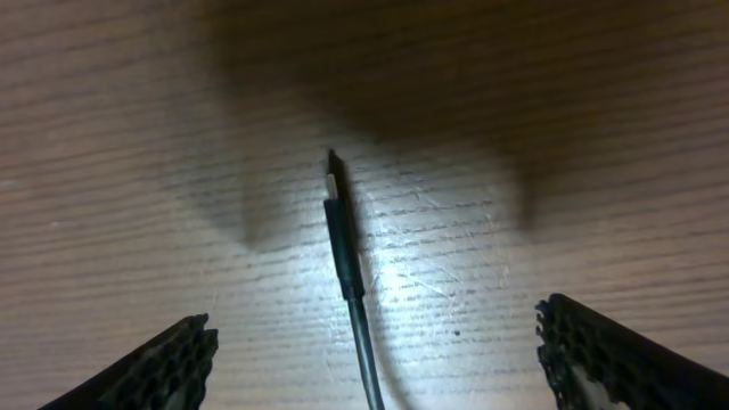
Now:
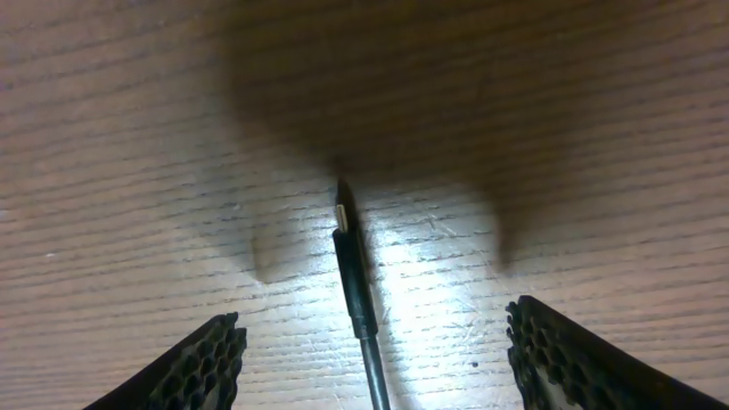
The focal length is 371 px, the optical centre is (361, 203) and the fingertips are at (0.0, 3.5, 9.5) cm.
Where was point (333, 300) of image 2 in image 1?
[323, 269]
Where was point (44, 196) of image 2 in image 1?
[51, 167]
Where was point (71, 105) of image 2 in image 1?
[80, 77]
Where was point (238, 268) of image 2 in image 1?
[234, 238]
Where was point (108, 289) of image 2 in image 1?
[110, 258]
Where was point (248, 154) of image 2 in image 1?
[245, 127]
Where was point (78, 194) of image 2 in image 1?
[83, 164]
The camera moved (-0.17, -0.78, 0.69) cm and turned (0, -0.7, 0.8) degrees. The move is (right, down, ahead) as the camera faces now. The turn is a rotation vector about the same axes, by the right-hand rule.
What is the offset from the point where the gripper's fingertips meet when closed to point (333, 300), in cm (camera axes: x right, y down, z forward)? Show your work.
In image 1: (323, 269)
Lens distortion: small
Without the rotation = (323, 269) rotated by (0, 0.7, -0.8) degrees = (328, 269)
Disparity in y = 269 − 300 = -31 px
Pixels from centre = 269 − 203 = 66 px
Depth = (focal length × move down − pixels from centre × move ahead) ÷ disparity = (371 × (-0.78) − 66 × 0.69) ÷ (-31) = (-289.38 − 45.54) ÷ (-31) = -334.92 ÷ (-31) = 10.8 cm
Right of the camera = (x − centre x) × depth ÷ focal length = (333 − 361) × 10.8 ÷ 371 = -0.8 cm
Down from the camera = (y − centre y) × depth ÷ focal length = (300 − 203) × 10.8 ÷ 371 = 2.8 cm
From the fingertips = (right, down, depth) − fingertips = (-0.8, 2.8, 10.8) − (0.0, 3.5, 9.5) = (-0.8, -0.7, 1.3) cm
Would closing now pinch that exact spot? maybe
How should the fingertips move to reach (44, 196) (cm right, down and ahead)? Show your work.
In image 1: (51, 167)
Lens distortion: small
Without the rotation = (51, 167) rotated by (0, 0.7, -0.8) degrees = (58, 172)
Disparity in y = 172 − 196 = -24 px
Pixels from centre = 172 − 203 = -31 px
Depth = (focal length × move down − pixels from centre × move ahead) ÷ disparity = (371 × (-0.78) − (-31) × 0.69) ÷ (-24) = (-289.38 − (-21.39)) ÷ (-24) = -267.99 ÷ (-24) = 11.2 cm
Right of the camera = (x − centre x) × depth ÷ focal length = (44 − 361) × 11.2 ÷ 371 = -9.6 cm
Down from the camera = (y − centre y) × depth ÷ focal length = (196 − 203) × 11.2 ÷ 371 = -0.2 cm
From the fingertips = (right, down, depth) − fingertips = (-9.6, -0.2, 11.2) − (0.0, 3.5, 9.5) = (-9.6, -3.7, 1.7) cm
Would closing now pinch that exact spot? no
